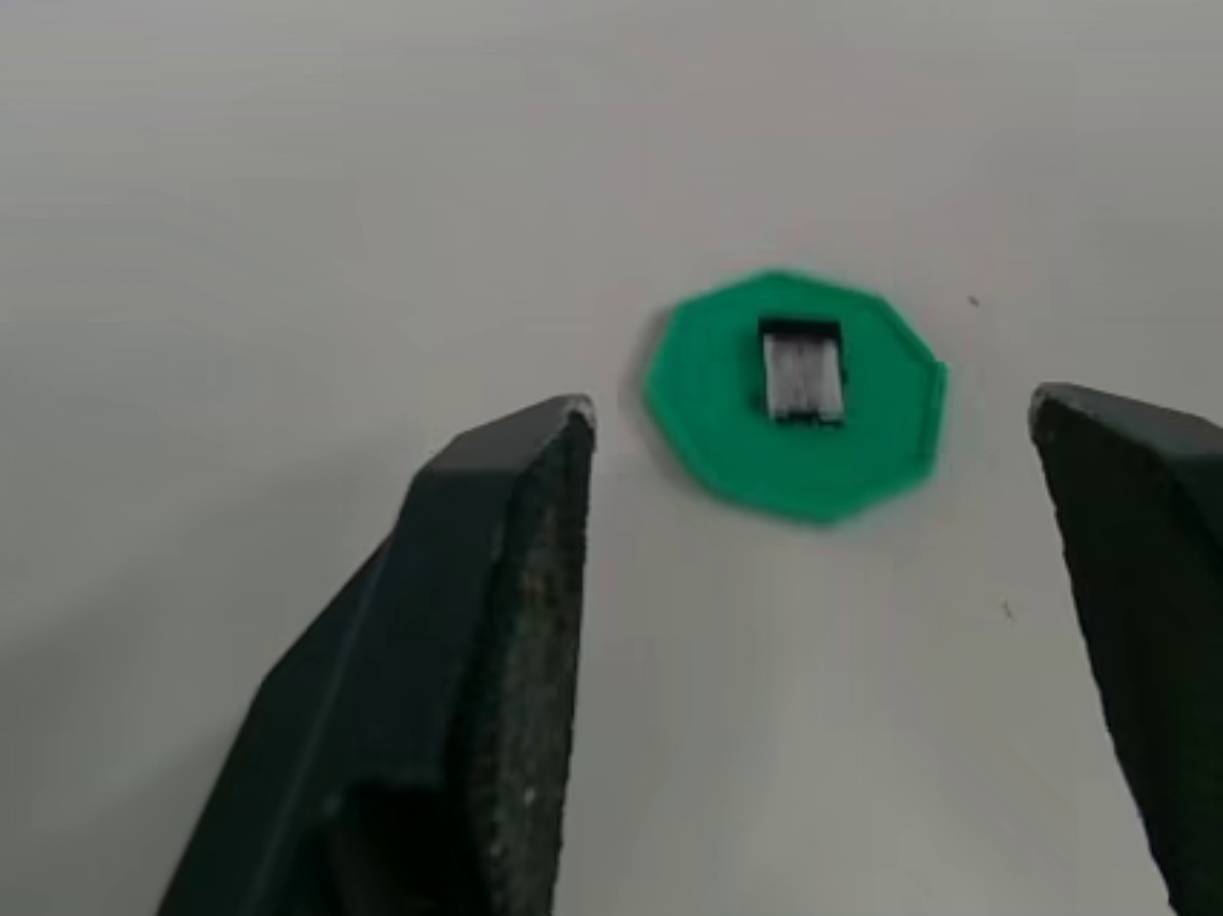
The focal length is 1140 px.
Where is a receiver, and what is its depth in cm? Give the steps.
Location: (796, 368)
Opposite edges: (761, 373), (841, 370)
Size in pixels = √((841 − 761)² + (373 − 370)²) = 80 px
Physical size ≈ 1.3 cm
Depth = focal length × physical size / size in pixels = 1140 × 1.3 / 80 = 18.5 cm
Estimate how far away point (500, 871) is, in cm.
6.2
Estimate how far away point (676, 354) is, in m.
0.191
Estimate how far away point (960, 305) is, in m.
0.206
